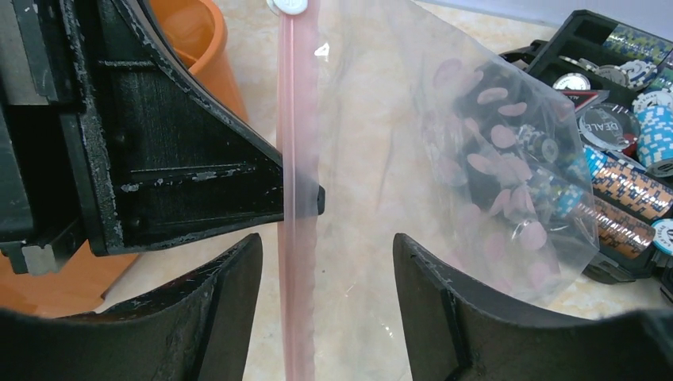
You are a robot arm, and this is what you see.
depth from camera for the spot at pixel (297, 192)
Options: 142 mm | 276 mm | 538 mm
142 mm
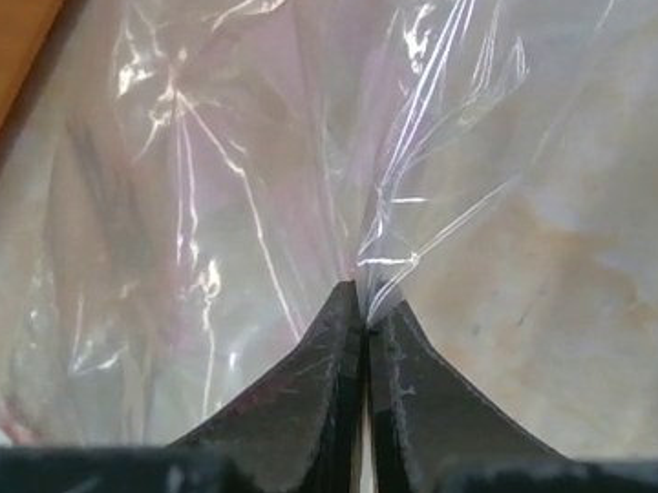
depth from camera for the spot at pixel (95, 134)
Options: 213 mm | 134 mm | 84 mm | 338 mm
338 mm
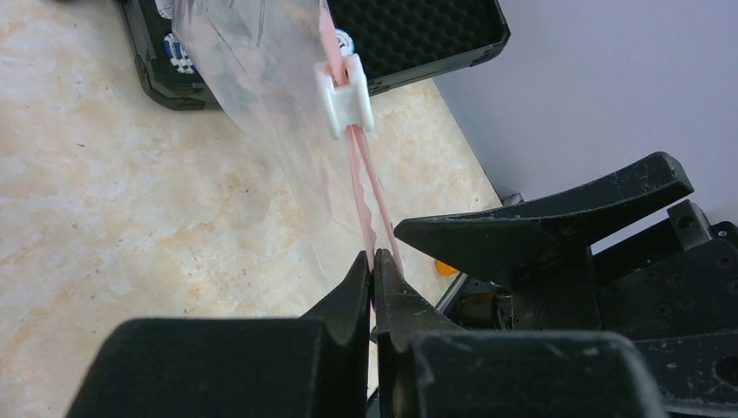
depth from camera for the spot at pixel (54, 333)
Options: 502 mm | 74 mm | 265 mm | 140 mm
265 mm
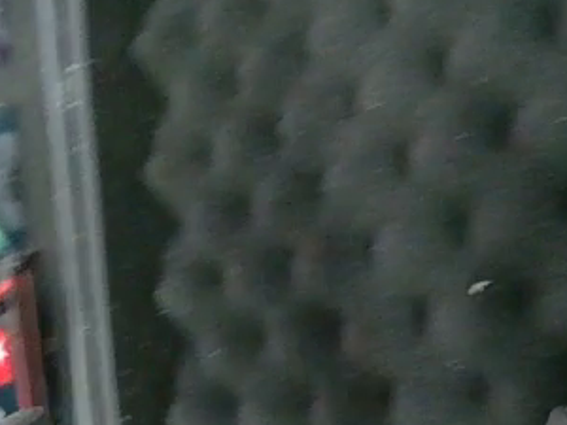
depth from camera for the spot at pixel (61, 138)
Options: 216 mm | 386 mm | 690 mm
216 mm
